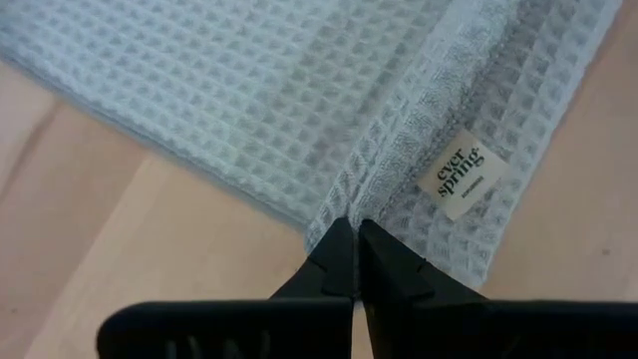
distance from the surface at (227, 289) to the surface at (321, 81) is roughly 9 centimeters
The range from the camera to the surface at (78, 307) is 14 centimeters.
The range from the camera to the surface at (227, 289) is 13 centimeters.
